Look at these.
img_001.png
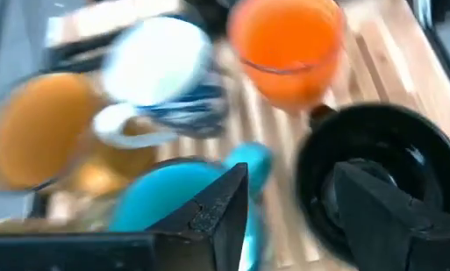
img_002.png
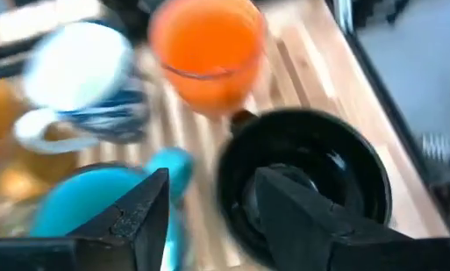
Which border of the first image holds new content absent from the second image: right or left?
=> Left
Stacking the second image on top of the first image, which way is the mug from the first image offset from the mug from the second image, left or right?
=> Right
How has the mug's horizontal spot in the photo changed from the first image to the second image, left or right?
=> Left
